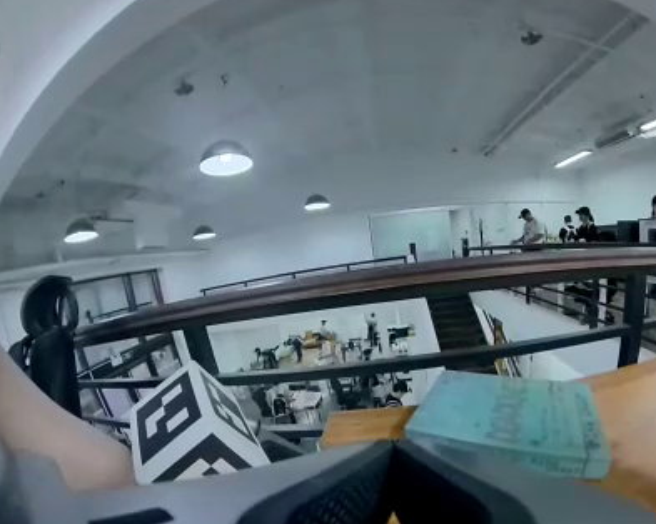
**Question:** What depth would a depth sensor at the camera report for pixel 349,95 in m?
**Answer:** 3.394 m

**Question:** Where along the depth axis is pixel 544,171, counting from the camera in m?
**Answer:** 4.361 m

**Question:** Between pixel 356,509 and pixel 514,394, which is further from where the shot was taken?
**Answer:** Pixel 514,394

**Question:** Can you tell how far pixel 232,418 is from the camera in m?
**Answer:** 0.158 m

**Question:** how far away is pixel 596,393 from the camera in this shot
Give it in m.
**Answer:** 0.223 m

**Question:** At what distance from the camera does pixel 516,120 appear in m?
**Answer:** 3.530 m

